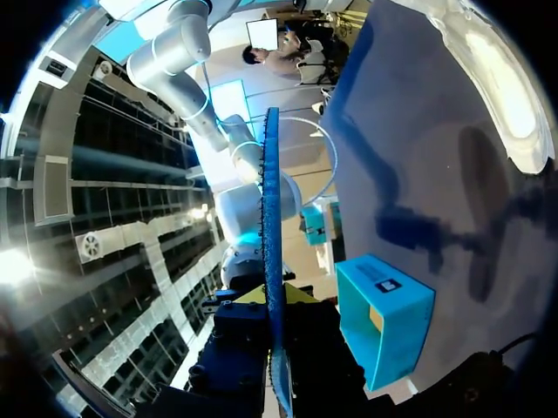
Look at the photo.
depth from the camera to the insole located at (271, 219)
Approximately 0.08 m

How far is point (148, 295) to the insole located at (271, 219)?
Approximately 4.91 m

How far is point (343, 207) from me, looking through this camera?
Approximately 0.85 m

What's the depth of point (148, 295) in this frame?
Approximately 3.33 m

